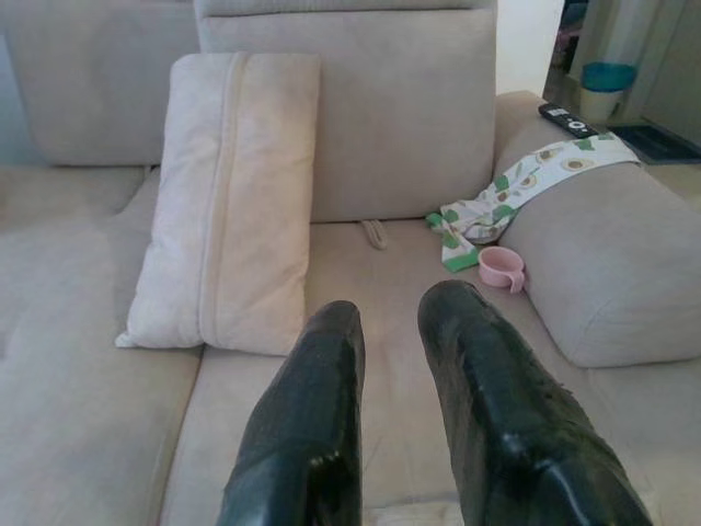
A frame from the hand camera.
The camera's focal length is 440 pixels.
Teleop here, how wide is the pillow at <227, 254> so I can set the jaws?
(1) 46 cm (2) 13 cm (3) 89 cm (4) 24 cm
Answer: (4)
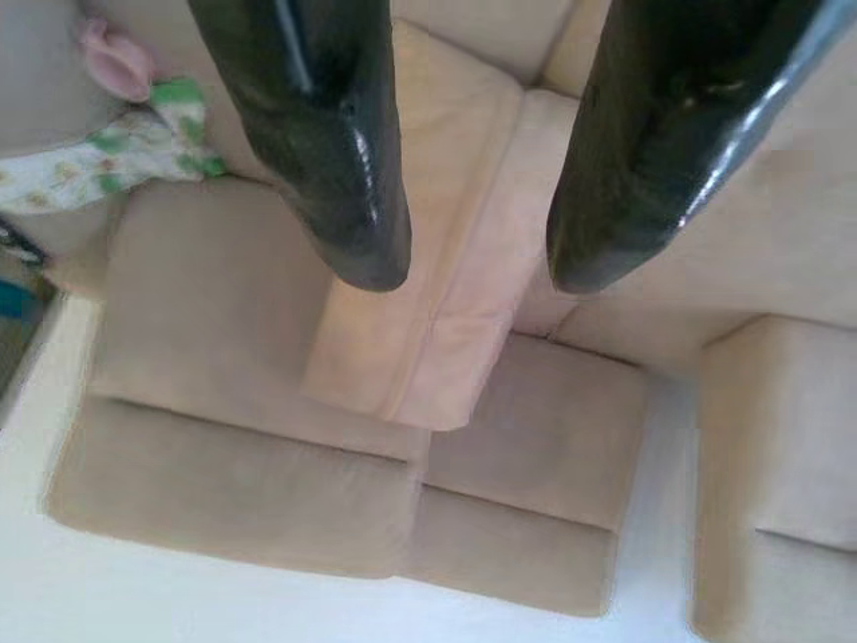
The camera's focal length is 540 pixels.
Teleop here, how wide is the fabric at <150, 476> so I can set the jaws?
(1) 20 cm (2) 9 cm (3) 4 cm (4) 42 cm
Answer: (1)
